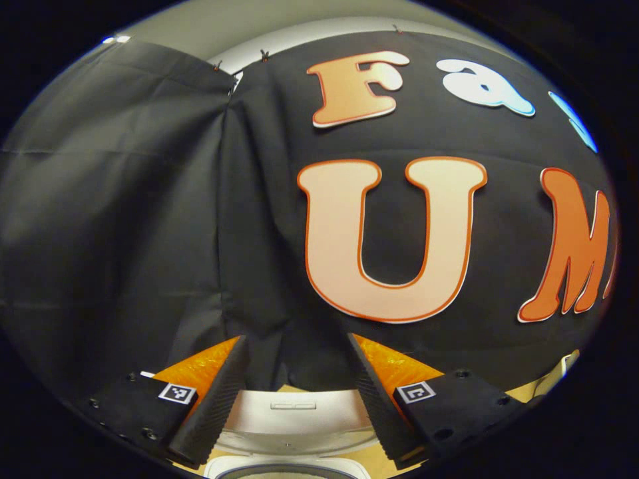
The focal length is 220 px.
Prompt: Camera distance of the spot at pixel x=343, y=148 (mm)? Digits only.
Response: 405

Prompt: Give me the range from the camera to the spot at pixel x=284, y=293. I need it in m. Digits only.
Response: 0.545

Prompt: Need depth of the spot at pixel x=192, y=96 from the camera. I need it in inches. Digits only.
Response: 18.9

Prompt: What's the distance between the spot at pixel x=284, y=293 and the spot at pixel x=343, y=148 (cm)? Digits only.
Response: 42.7

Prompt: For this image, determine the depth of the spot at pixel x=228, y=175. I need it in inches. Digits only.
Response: 22.5

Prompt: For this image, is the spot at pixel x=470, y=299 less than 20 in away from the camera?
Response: Yes

